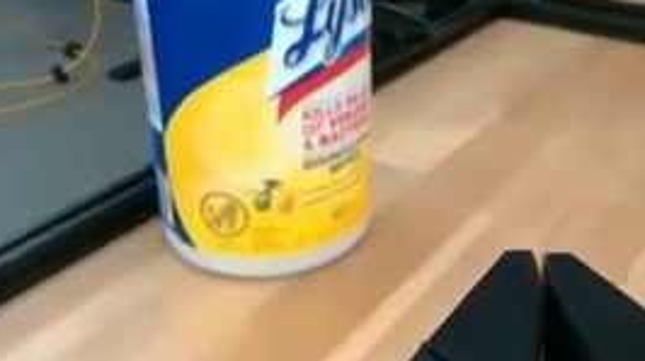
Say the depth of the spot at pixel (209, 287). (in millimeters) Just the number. 386
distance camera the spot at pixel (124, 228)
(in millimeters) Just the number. 436
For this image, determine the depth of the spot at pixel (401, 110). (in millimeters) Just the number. 566
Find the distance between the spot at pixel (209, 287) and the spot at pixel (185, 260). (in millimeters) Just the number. 27
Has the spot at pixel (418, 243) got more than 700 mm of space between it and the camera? no
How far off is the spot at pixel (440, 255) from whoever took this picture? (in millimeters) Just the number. 399
